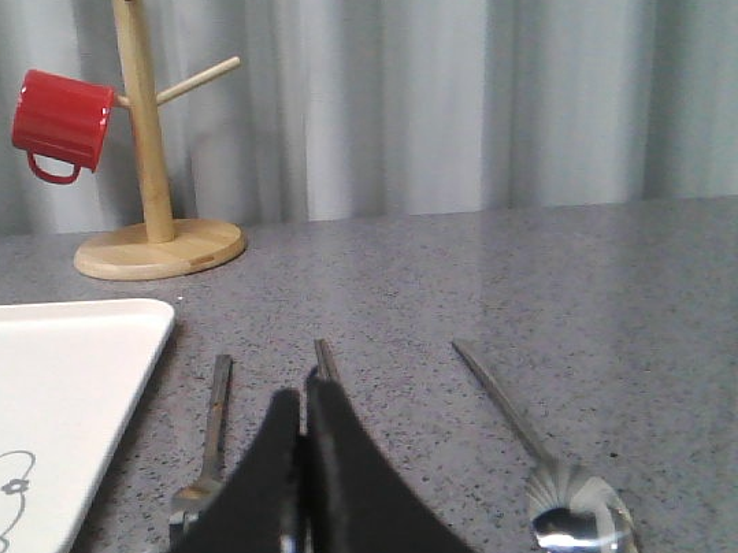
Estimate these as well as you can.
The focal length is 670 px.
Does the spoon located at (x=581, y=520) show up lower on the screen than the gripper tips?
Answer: Yes.
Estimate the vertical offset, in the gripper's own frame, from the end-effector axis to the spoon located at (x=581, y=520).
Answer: It's 10.6 centimetres down.
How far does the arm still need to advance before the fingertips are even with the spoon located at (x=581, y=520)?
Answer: 9.8 centimetres along the approach axis.
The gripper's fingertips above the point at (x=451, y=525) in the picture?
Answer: Yes.
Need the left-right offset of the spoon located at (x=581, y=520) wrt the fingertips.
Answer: Estimate: 9.9 centimetres right.
